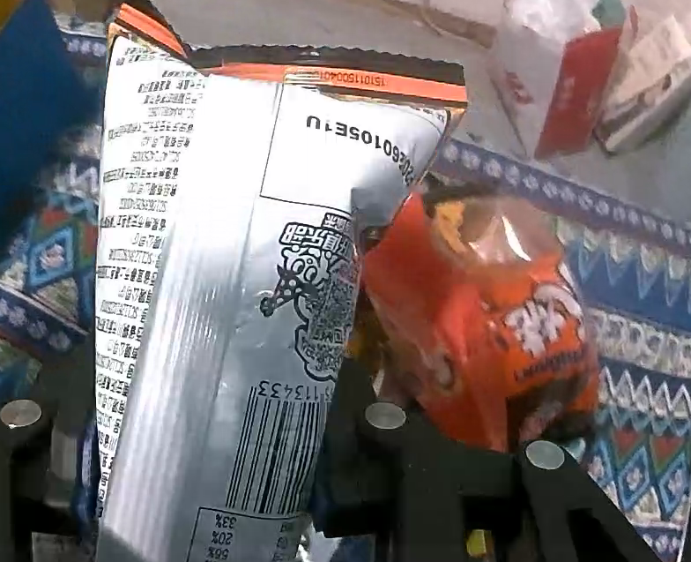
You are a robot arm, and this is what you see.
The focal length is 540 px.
The surface at (273,505) closer than the surface at (438,308)? Reply YES or NO. YES
what is distance of the surface at (235,347) to the camera 7.6 cm
So how far away from us is the surface at (173,176) in this picture? 8.3 cm
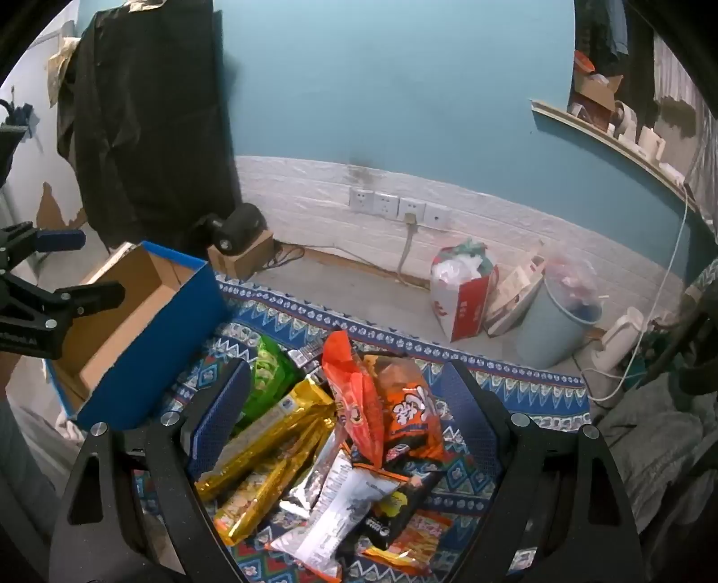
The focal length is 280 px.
The surface at (214,326) closer than the surface at (133,401)? Reply YES or NO. NO
what is distance of the surface at (311,218) to the camera 103.1 cm
So how far away from us is the surface at (506,222) in this picture? 73.5 cm
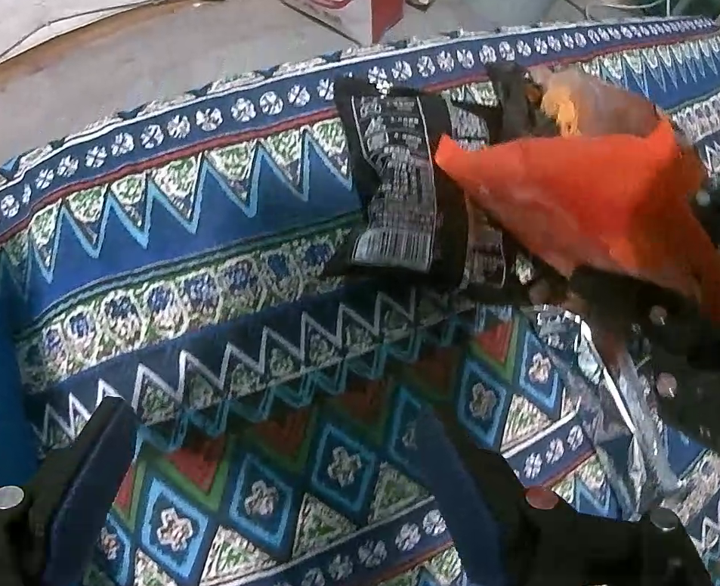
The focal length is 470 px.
The surface at (83,362) closer than the surface at (406,496)? Reply YES or NO. YES
what is distance of the surface at (132,381) to the camera 16.2 cm
So how far away from us is the surface at (121,34) in this picture? 63.3 cm
